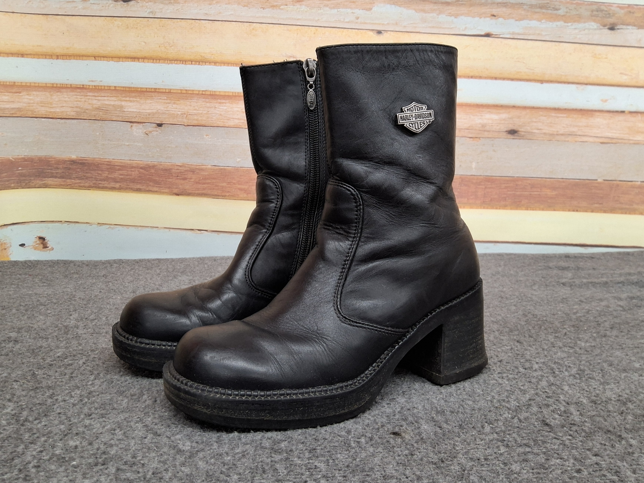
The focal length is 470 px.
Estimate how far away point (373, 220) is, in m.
0.29
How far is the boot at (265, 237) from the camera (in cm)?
41.9
